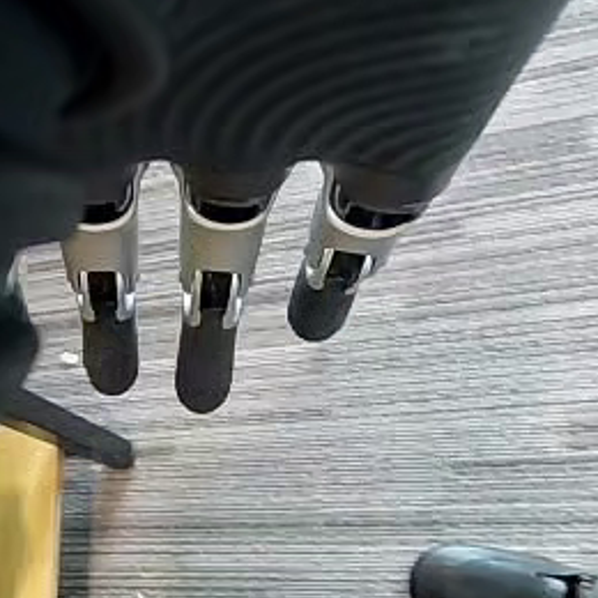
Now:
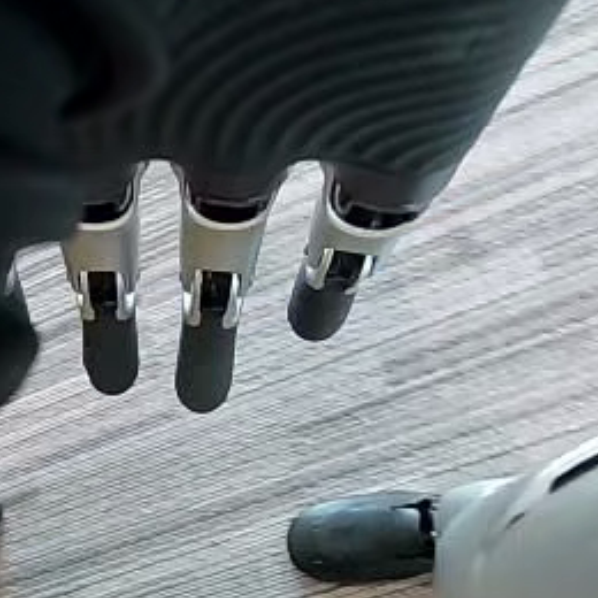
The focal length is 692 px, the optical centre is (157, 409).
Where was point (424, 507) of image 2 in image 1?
[572, 582]
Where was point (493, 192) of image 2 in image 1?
out of view
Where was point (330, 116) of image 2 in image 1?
on the gripper
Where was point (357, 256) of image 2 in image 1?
on the gripper
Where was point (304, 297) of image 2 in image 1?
on the gripper
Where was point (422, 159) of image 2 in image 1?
on the gripper
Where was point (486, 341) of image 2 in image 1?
out of view
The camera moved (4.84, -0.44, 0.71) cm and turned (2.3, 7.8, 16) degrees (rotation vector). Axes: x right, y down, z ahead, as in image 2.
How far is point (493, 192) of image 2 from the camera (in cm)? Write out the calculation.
In image 1: out of view, so can't triangulate
Depth by eye ≈ 53.3 cm
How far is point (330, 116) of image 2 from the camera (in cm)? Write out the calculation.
In image 1: it moves with the camera, so can't triangulate
Depth by eye ≈ 7.3 cm
